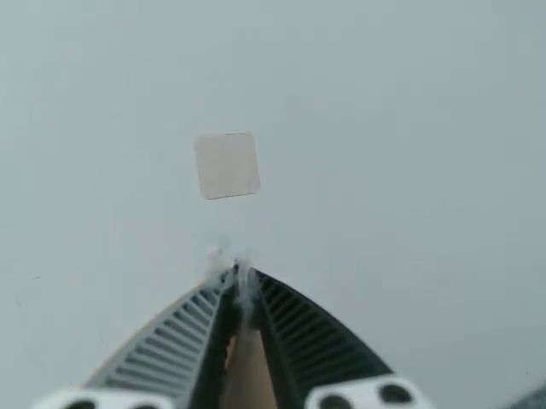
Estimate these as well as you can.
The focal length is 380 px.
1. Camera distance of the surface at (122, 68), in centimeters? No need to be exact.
around 32 cm
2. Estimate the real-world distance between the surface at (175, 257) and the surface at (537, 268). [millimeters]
around 447 mm
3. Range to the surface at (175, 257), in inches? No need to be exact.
around 13 in
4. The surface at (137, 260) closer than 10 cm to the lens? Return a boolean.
false
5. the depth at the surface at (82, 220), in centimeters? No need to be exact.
around 31 cm
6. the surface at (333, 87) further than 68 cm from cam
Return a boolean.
false
